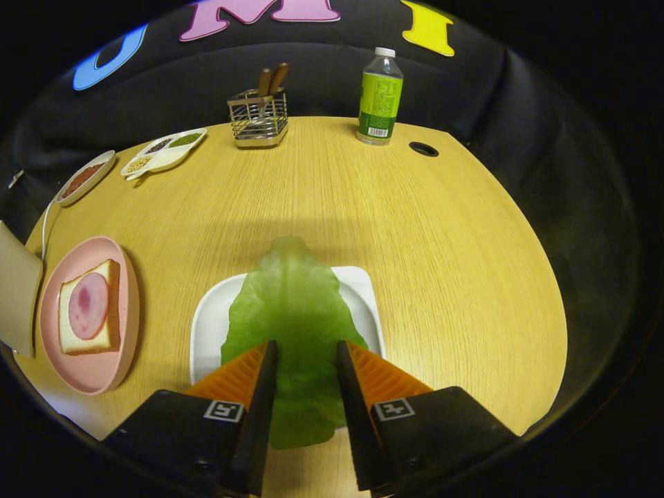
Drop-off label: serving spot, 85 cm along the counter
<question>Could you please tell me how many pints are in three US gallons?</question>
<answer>There are 24 US pints in three US gallons.</answer>
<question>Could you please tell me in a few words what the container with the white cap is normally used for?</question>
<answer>Holding liquid</answer>
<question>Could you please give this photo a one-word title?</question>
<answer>Sandwich</answer>
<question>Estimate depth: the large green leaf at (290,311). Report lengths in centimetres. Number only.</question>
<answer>15.1</answer>
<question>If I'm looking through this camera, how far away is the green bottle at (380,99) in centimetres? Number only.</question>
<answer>26.1</answer>
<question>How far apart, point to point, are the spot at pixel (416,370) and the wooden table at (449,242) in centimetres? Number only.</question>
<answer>14.9</answer>
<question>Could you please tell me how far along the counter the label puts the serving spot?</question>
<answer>The label puts the serving spot 85 cm along the counter.</answer>
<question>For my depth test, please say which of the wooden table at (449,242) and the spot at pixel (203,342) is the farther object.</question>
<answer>wooden table at (449,242)</answer>
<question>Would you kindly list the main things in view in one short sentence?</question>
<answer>There is a lettuce leaf held by a gripper, a white plate, a pink dish with bread and a round pink slice, a bottle, a wire basket and some small dishes on a wooden table.</answer>
